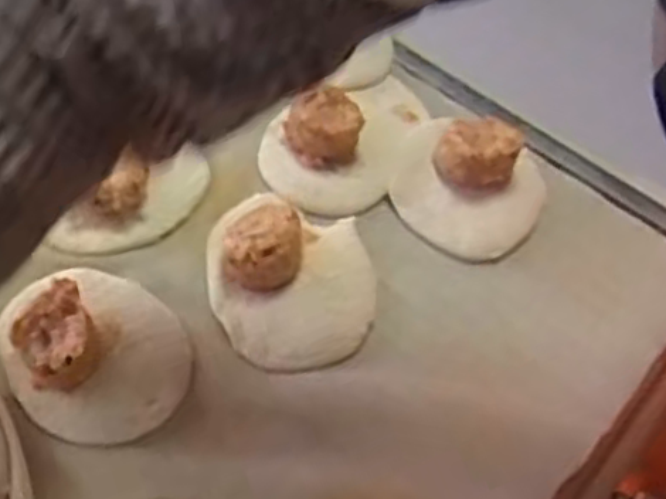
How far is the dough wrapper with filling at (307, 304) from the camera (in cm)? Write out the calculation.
Endpoints: (273, 193), (273, 371)
Physical size ≈ 8.8 cm
Size in the image = 371 - 193 = 178 px
Focal length ≈ 950 px
Depth = focal length * physical size / size in the image = 950 * 8.8 / 178 = 47.0 cm
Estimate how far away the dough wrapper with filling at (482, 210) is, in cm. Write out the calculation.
Endpoints: (396, 164), (537, 220)
Physical size ≈ 8.1 cm
Size in the image = sqrt((537 - 396)^2 + (220 - 164)^2) = 152 px
Depth = focal length * physical size / size in the image = 950 * 8.1 / 152 = 50.6 cm
